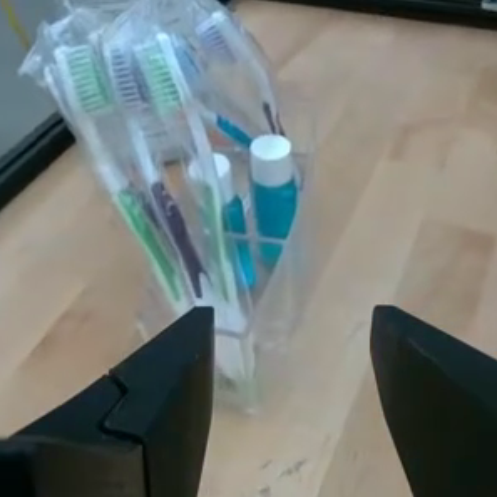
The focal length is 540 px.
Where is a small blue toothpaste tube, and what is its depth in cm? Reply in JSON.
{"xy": [275, 189], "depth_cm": 30.1}
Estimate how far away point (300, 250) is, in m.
0.364
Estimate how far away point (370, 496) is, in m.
0.256
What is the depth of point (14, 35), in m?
2.567
